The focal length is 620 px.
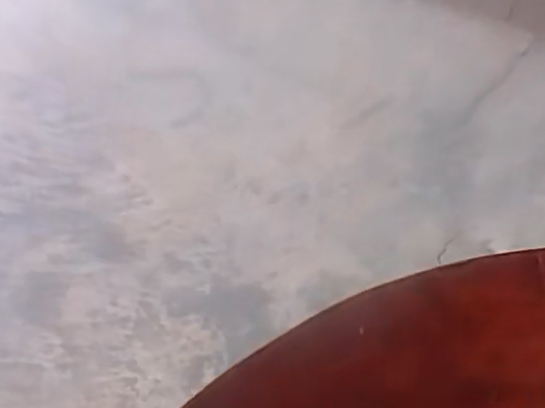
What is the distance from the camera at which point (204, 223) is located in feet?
3.521

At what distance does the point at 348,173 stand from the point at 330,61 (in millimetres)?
279

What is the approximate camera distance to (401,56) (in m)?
1.346

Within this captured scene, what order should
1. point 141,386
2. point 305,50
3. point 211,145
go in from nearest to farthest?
point 141,386
point 211,145
point 305,50

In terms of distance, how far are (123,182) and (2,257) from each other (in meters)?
0.237

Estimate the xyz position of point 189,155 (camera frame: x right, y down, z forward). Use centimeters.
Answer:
(-15.1, -8.2, 117.1)

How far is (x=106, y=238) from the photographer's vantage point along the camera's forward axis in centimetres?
104.4

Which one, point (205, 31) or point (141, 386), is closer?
point (141, 386)

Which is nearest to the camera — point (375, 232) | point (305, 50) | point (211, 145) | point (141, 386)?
point (141, 386)

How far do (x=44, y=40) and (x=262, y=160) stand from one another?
1.665 feet

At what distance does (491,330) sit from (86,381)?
684 mm

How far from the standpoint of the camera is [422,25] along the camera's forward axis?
1368mm

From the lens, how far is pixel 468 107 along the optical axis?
1293 millimetres

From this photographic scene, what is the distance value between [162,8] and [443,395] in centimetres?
119.4

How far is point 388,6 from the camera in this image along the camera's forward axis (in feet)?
4.531

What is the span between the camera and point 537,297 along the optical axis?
1.291 feet

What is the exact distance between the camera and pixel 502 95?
4.306 feet

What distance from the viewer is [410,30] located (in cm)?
136.6

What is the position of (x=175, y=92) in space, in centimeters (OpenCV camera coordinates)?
(-18.5, -20.9, 126.2)

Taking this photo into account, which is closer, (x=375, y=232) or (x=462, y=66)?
(x=375, y=232)

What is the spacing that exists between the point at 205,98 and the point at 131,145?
0.189m

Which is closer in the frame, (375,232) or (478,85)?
(375,232)

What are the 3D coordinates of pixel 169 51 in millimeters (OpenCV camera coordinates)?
(-203, -296, 1307)
